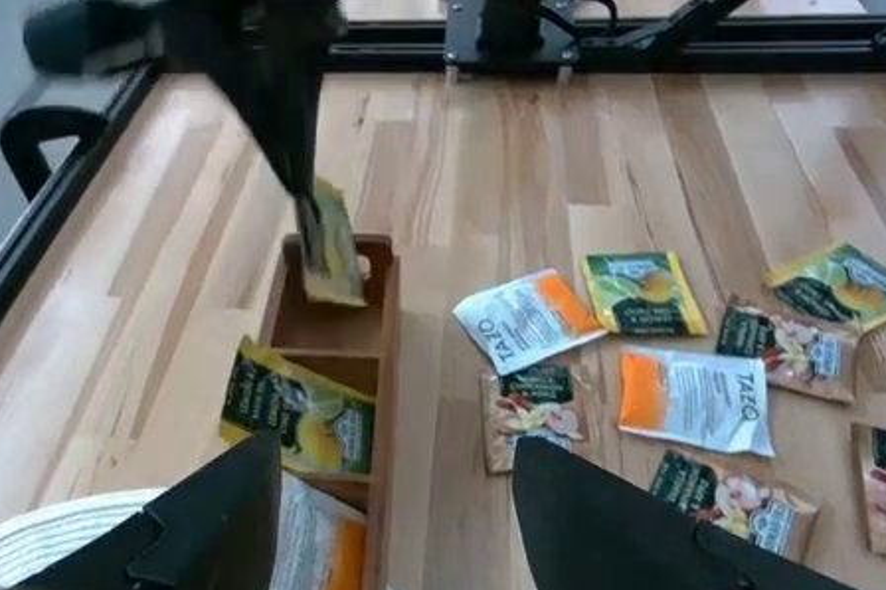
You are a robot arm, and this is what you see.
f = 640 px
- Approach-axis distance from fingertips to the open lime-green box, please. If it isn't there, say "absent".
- absent
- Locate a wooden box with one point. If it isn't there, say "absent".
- (386, 414)
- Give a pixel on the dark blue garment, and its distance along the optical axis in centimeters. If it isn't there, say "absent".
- absent
